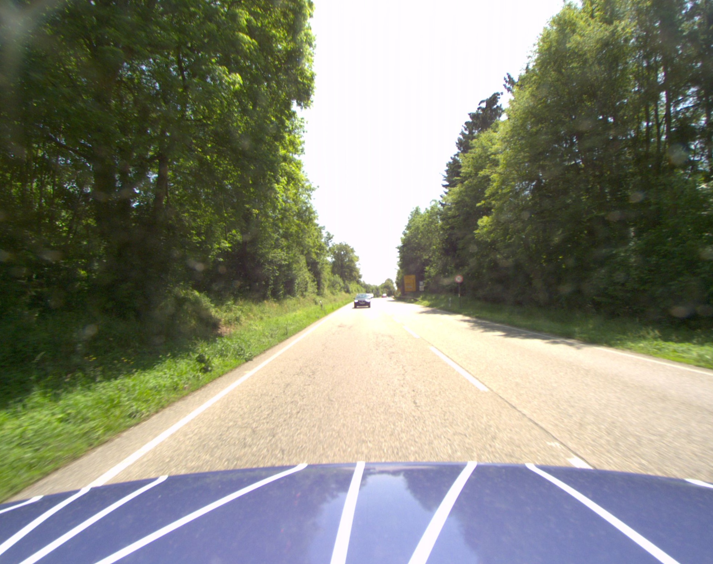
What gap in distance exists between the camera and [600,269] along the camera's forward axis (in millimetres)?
16013

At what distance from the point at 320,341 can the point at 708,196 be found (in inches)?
501

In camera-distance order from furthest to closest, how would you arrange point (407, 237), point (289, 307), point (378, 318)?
point (407, 237)
point (289, 307)
point (378, 318)

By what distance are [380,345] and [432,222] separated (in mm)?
45245

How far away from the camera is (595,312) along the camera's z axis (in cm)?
1582

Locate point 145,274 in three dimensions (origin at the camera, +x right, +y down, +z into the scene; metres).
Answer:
(-6.45, -0.20, 10.22)

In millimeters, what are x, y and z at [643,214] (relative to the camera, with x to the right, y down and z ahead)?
(17248, -4052, 19781)

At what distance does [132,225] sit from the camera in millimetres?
9938

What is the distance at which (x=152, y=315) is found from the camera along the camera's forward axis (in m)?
12.2

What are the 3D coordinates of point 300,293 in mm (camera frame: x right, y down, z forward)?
(-6138, 1271, 36436)

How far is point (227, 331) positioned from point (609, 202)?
21.3 metres

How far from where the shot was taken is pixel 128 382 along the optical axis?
6.10 metres

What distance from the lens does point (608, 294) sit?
13.3 m

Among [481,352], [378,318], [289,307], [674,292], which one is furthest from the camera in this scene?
[289,307]

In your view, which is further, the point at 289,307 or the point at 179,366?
the point at 289,307

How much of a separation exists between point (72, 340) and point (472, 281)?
32.8 m

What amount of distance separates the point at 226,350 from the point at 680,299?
16.8 m

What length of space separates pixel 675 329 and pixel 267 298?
74.2 feet

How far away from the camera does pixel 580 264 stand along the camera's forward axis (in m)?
17.0

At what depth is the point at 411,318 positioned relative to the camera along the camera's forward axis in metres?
19.9

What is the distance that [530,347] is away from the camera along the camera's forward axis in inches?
360

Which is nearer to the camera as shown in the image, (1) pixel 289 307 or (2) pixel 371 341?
(2) pixel 371 341
